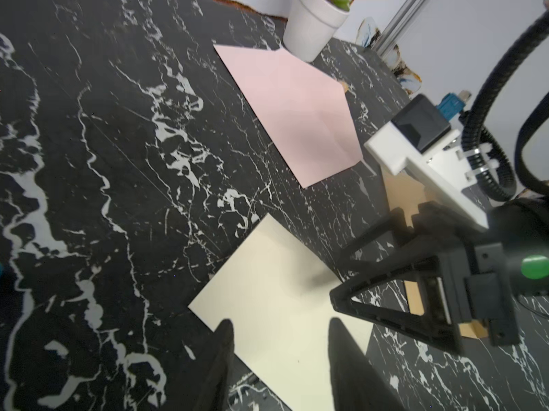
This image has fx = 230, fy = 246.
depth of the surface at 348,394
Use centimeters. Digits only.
7.0

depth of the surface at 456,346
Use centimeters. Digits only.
12.3

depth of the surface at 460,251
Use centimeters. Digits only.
12.3

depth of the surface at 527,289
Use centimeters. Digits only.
12.8

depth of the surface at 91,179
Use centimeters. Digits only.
17.3

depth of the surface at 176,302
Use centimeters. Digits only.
16.2

